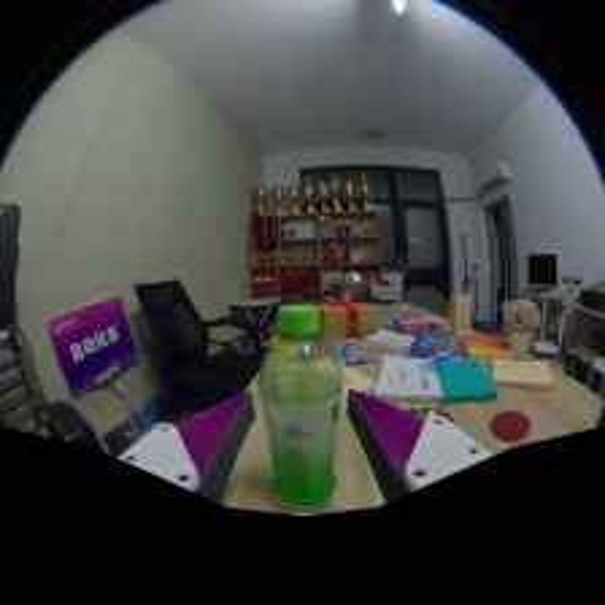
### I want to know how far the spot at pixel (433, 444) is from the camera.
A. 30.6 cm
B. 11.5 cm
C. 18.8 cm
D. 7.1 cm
D

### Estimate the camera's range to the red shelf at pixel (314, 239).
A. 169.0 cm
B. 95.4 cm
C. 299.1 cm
C

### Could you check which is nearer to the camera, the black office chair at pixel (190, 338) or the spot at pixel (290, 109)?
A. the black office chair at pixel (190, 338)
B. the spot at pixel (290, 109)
A

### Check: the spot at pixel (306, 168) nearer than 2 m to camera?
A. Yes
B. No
B

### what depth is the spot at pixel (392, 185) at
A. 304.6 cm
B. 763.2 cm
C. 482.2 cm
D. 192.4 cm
A

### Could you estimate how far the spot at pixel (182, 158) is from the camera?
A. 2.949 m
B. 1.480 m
B

